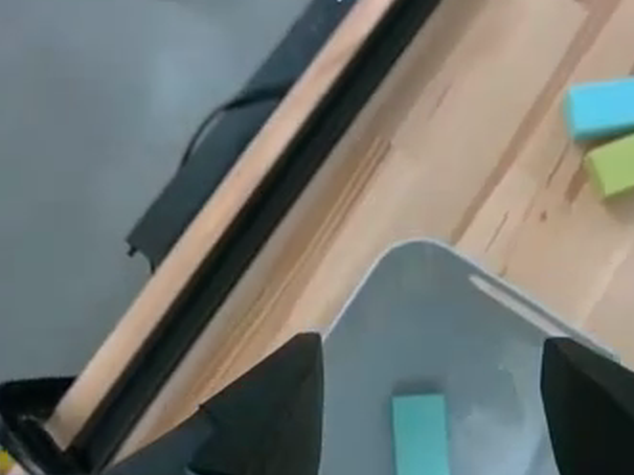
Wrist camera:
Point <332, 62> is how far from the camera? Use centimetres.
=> Point <332, 62> lies at roughly 39.6 cm from the camera.
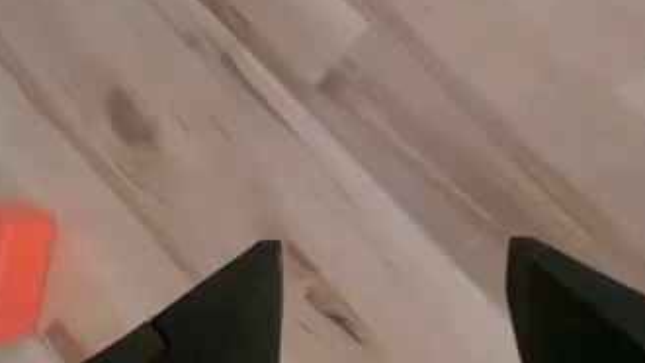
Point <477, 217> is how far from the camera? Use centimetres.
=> Point <477, 217> lies at roughly 24.7 cm from the camera.
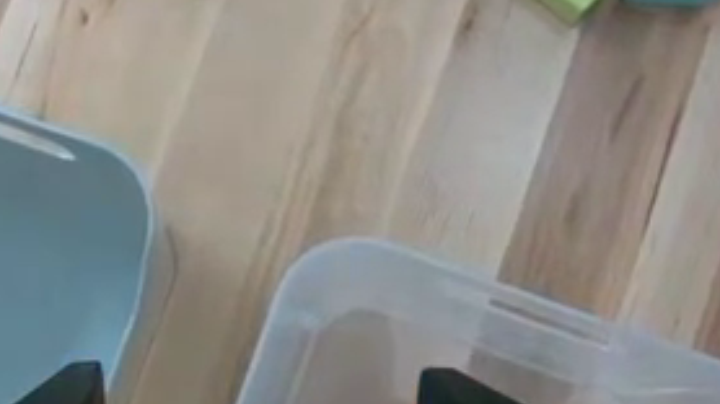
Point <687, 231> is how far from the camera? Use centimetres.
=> Point <687, 231> lies at roughly 32.8 cm from the camera.
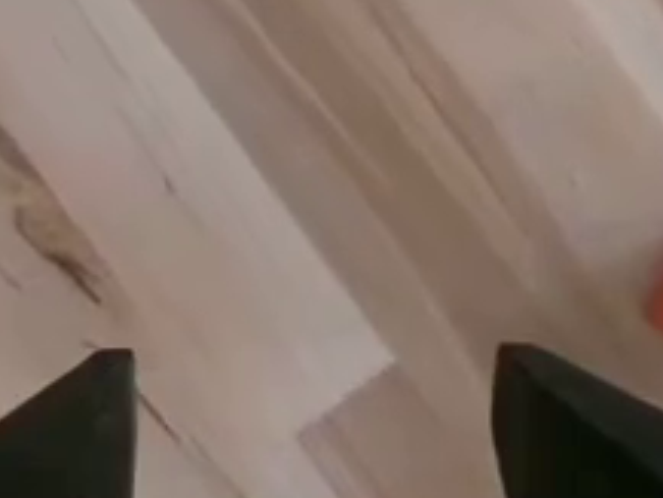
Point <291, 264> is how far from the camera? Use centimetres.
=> Point <291, 264> lies at roughly 25.0 cm from the camera.
